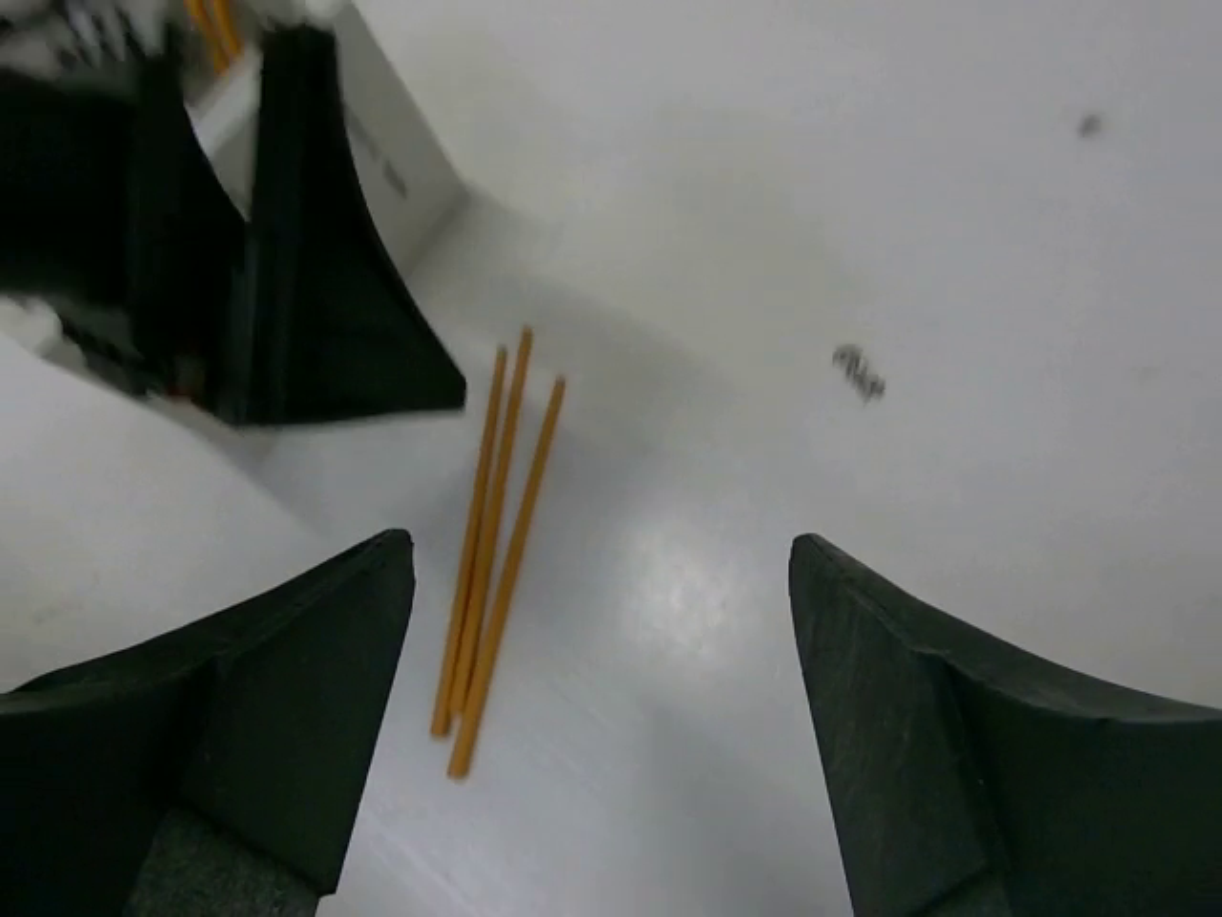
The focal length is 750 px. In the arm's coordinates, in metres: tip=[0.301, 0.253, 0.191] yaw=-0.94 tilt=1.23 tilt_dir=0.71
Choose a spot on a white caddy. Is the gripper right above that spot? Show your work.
White caddy: at (373, 134)
Where the gripper would land: (712, 641)
Error right in the picture ≈ -0.139 m
Error up in the picture ≈ 0.224 m
Picture right, in the arm's axes = (cos(yaw), sin(yaw)) = (cos(-0.94), sin(-0.94)) = (0.590, -0.808)
Picture up, in the arm's axes = (-sin(yaw), cos(yaw)) = (0.808, 0.590)
Move = error right * picture right + error up * picture up = -0.139 * (0.590, -0.808) + 0.224 * (0.808, 0.590) = (0.099, 0.244) m
Target = tip + move = (0.301, 0.253) + (0.099, 0.244) = (0.400, 0.497) m
Length of the move = sqrt(0.099^2 + 0.244^2) = 0.263 m
Lined up (within 0.02 m)? 0.263 >= 0.02, so no
